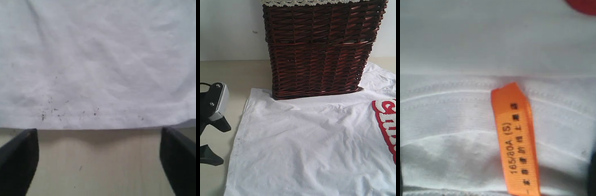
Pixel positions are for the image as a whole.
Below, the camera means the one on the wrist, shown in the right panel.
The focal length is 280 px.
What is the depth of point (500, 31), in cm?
10.8
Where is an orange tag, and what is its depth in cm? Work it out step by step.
Pixel: (515, 141)
Endpoints: (500, 147), (534, 141)
Size in pixels = √((534 - 500)² + (147 - 141)²) = 35 px
Real size ≈ 1.4 cm
Depth = focal length × real size / size in pixels = 280 × 1.4 / 35 = 11.2 cm
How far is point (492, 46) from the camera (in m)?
0.110
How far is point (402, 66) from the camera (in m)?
0.114
